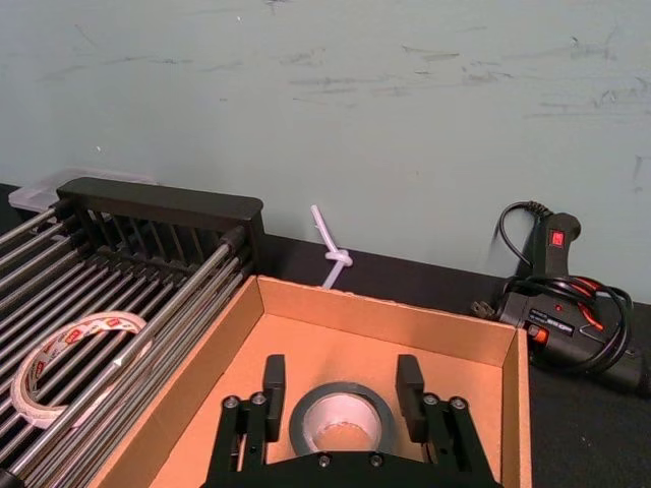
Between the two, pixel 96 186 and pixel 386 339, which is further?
pixel 96 186

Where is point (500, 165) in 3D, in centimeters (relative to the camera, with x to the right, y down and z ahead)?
(13.4, -6.6, 30.9)

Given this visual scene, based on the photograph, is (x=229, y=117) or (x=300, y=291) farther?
(x=229, y=117)

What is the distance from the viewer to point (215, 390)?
280 mm

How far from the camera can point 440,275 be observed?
36.2 cm

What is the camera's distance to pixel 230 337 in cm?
29.3

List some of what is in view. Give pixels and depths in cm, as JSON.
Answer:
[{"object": "silver tape", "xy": [342, 419], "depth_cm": 24.8}]

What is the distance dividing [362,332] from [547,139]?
196mm

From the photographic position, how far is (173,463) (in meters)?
0.241

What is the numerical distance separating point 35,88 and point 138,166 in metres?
0.154

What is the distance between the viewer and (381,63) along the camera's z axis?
0.985 feet

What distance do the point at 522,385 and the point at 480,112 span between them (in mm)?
191

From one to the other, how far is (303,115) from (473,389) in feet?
0.841

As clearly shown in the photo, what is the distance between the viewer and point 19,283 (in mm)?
357

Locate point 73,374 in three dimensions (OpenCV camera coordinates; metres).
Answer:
(-0.188, 0.093, 0.294)

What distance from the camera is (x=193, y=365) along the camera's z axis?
0.257 meters

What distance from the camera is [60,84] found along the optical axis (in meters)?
0.452

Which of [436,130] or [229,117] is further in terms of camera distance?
[229,117]
